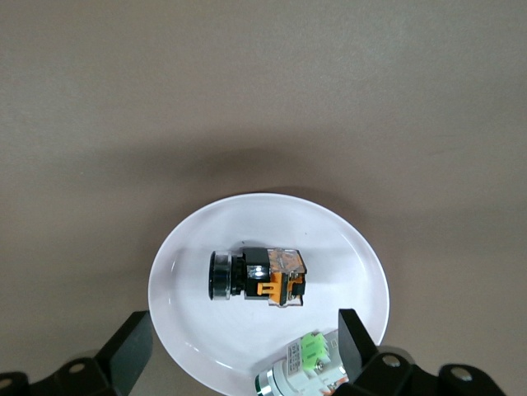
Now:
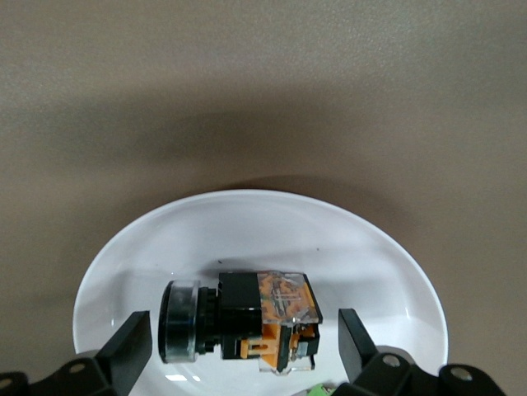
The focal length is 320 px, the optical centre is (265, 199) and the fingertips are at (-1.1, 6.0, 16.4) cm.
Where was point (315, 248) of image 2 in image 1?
[304, 233]
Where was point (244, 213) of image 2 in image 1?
[259, 208]
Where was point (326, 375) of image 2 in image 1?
[311, 313]
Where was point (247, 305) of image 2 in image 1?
[261, 263]
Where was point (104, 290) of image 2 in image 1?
[168, 261]
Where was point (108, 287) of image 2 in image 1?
[171, 259]
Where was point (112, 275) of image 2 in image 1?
[173, 252]
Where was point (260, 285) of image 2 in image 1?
[269, 254]
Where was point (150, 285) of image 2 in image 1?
[197, 258]
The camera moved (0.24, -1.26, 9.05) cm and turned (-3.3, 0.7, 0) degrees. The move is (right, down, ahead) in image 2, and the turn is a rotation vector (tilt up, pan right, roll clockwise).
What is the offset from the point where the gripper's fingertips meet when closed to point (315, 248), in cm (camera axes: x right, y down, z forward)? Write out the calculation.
In image 1: (304, 233)
Lens distortion: small
Corrected for the turn = (304, 233) rotated by (3.3, -0.7, 0) degrees = (300, 214)
Shift in y = 214 − 248 = -34 px
Pixels from centre = 214 − 199 = 15 px
Depth = (focal length × move down − pixels from centre × move ahead) / shift = (320 × (-1.26) − 15 × 9.05) / (-34) = (-403.2 − 135.75) / (-34) = -538.95 / (-34) = 15.9 cm
Right of the camera = (x − centre x) × depth / focal length = (315 − 265) × 15.9 / 320 = 2.5 cm
Down from the camera = (y − centre y) × depth / focal length = (248 − 199) × 15.9 / 320 = 2.4 cm
Offset = (right, down, depth) − fingertips = (2.5, 2.4, 15.9) − (-1.1, 6.0, 16.4) = (3.6, -3.6, -0.5) cm
Would the fingertips close on that exact spot? no
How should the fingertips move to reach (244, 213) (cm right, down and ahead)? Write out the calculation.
In image 1: (259, 208)
Lens distortion: small
Corrected for the turn = (259, 208) rotated by (3.3, -0.7, 0) degrees = (255, 190)
Shift in y = 190 − 213 = -23 px
Pixels from centre = 190 − 199 = -9 px
Depth = (focal length × move down − pixels from centre × move ahead) / shift = (320 × (-1.26) − (-9) × 9.05) / (-23) = (-403.2 − (-81.45)) / (-23) = -321.75 / (-23) = 14.0 cm
Right of the camera = (x − centre x) × depth / focal length = (244 − 265) × 14.0 / 320 = -0.9 cm
Down from the camera = (y − centre y) × depth / focal length = (213 − 199) × 14.0 / 320 = 0.6 cm
Offset = (right, down, depth) − fingertips = (-0.9, 0.6, 14.0) − (-1.1, 6.0, 16.4) = (0.2, -5.4, -2.4) cm
Would the fingertips close on that exact spot? no
